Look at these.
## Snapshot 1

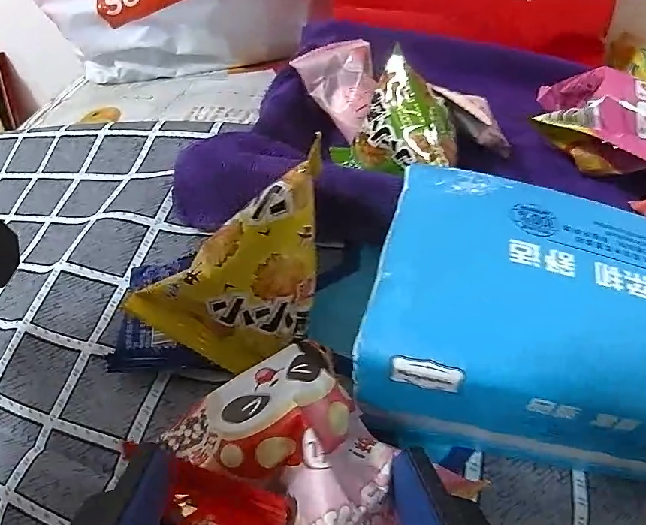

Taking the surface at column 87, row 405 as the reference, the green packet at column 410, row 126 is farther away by 3.4 cm.
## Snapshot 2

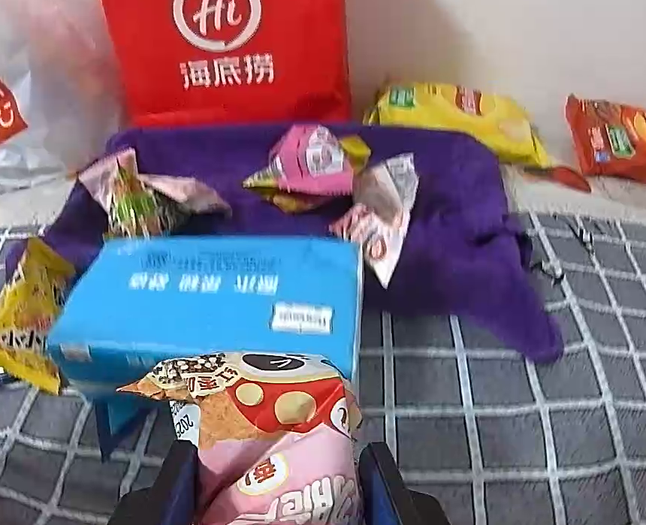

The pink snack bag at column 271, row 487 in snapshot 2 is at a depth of 9.4 cm.
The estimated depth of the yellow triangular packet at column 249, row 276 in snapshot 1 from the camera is 14.7 cm.
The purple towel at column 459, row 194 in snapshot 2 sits 36.3 cm from the camera.
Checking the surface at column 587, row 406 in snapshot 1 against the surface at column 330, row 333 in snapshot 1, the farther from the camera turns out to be the surface at column 330, row 333 in snapshot 1.
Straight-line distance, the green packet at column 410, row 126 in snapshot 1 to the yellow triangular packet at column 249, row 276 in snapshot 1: 10.8 cm.
